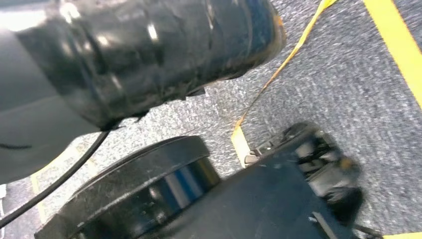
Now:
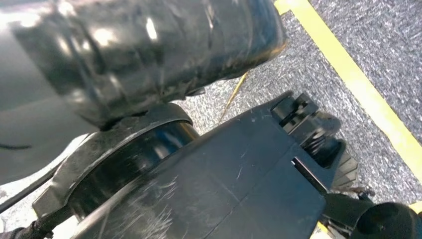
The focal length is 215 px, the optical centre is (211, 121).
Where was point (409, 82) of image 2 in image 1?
out of view
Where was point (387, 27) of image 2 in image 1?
out of view
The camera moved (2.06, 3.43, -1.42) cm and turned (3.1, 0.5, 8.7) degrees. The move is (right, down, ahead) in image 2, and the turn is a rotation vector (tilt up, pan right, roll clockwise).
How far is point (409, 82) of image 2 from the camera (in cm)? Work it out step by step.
Match in image 1: out of view, so can't triangulate
Depth by eye ≈ 45.3 cm
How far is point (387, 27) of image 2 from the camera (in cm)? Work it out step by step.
Match in image 1: out of view, so can't triangulate
Depth by eye ≈ 46.0 cm
